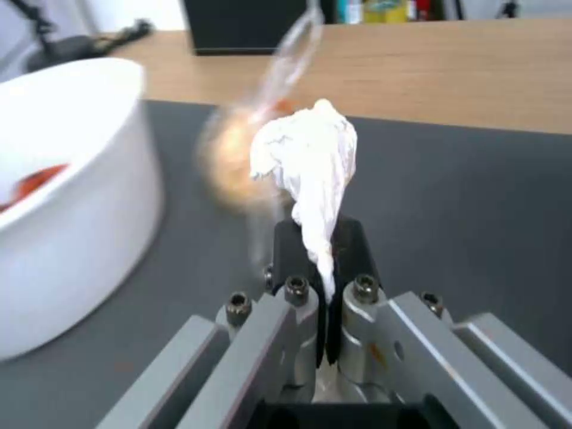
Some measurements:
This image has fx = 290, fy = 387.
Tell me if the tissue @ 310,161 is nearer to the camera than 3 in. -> No
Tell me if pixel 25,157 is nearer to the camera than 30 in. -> Yes
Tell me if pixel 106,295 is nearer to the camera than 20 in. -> Yes
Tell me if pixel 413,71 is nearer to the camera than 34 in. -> Yes
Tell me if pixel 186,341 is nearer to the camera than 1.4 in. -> No
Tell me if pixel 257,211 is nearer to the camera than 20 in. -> Yes
